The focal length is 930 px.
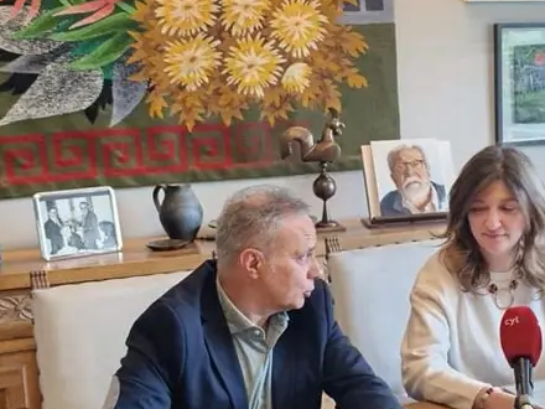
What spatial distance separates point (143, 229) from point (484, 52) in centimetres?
139

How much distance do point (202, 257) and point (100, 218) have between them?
0.40m

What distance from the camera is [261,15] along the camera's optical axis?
10.2ft

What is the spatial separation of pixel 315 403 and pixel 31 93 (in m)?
1.65

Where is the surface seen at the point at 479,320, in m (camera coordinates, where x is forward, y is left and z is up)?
(1.96, -0.44, -0.25)

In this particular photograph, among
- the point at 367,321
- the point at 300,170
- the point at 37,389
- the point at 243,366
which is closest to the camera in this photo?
the point at 243,366

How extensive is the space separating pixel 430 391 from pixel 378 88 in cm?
165

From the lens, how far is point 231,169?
3154 millimetres

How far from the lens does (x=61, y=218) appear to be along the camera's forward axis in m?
2.85

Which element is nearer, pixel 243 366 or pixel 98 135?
pixel 243 366

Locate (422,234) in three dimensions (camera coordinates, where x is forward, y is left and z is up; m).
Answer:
(2.89, -0.47, -0.09)

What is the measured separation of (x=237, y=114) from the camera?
3.13 m

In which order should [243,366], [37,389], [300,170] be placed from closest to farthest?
[243,366] < [37,389] < [300,170]

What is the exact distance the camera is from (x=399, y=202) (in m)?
3.08

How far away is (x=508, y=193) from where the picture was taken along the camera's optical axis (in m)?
1.92

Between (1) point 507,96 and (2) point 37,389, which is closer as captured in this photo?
(2) point 37,389

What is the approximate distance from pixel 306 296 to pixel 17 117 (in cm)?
161

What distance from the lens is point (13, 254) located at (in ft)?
9.67

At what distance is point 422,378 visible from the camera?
5.91ft

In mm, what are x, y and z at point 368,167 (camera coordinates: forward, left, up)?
(3106, -323, 122)

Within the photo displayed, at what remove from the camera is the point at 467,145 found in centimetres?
341

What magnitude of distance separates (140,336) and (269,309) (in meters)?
0.23
